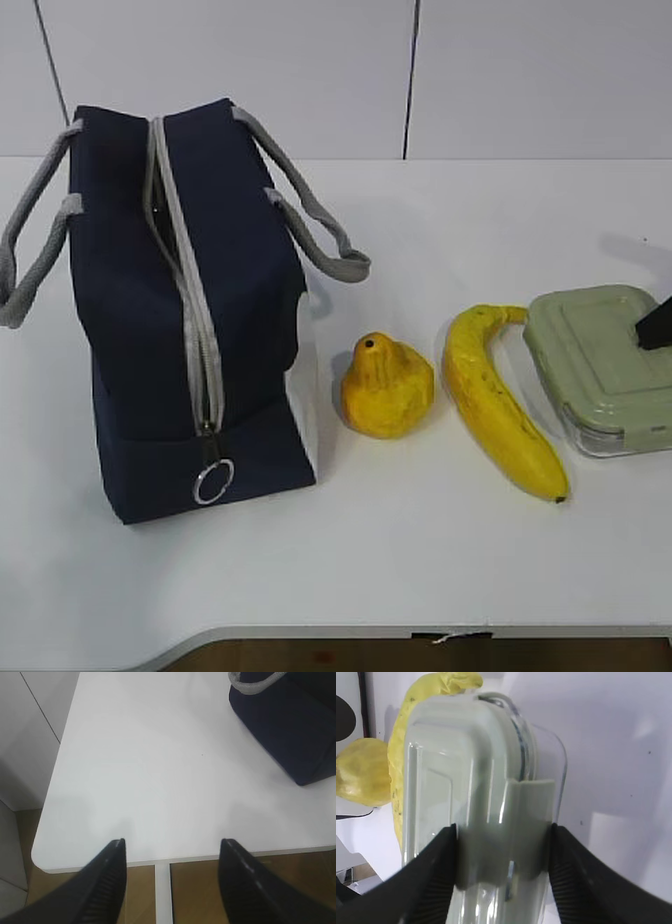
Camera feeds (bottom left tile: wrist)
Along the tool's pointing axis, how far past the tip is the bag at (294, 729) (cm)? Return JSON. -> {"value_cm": 25.0}
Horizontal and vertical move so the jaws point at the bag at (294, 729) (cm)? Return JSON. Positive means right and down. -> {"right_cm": 16.1, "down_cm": -2.7}
